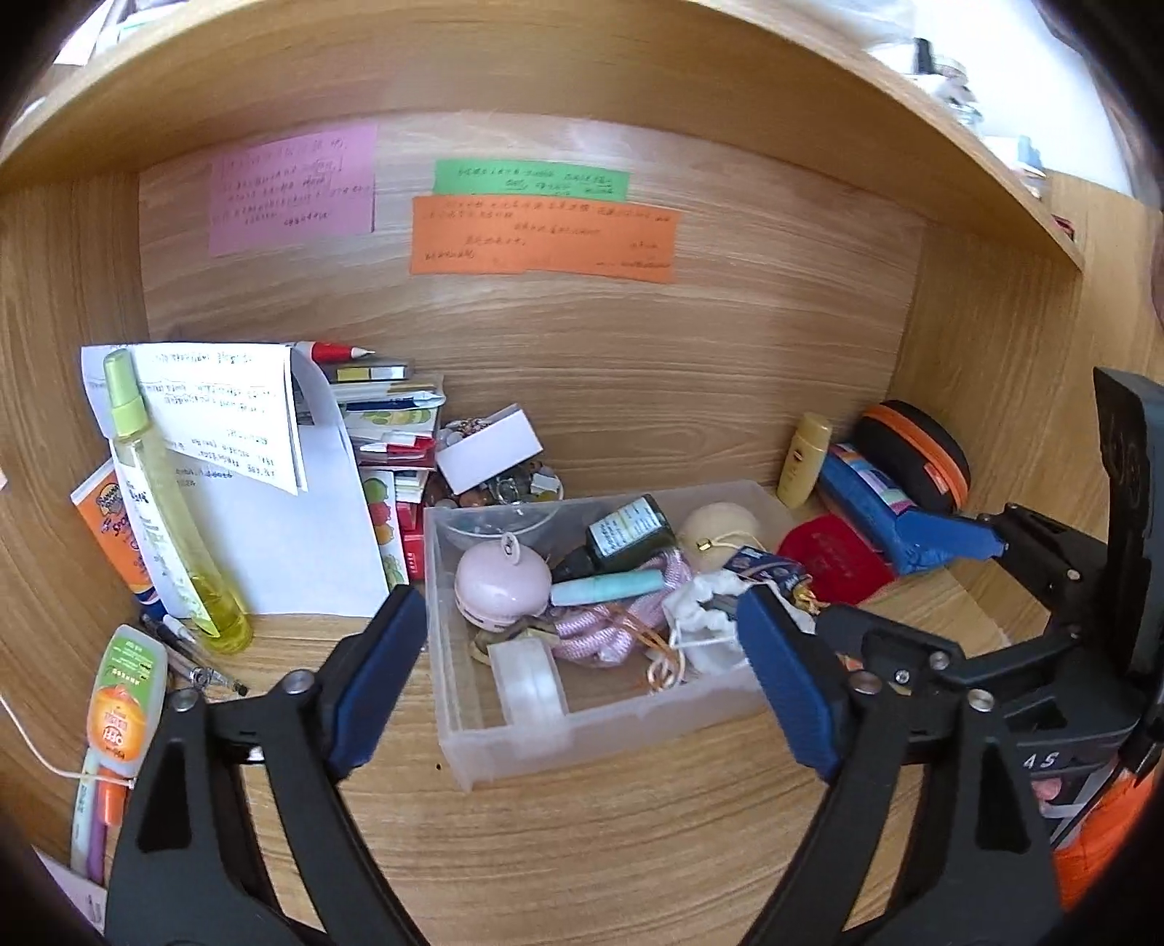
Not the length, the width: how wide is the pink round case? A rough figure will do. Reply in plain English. The estimated width of the pink round case is 6 centimetres.
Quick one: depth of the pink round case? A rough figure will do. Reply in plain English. As far as I can tell, the pink round case is 26 centimetres from the camera.
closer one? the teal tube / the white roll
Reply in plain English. Looking at the teal tube and the white roll, the camera sits closer to the white roll.
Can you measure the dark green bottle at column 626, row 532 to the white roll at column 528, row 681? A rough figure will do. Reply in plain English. The real-world distance between the dark green bottle and the white roll is approximately 12 centimetres.
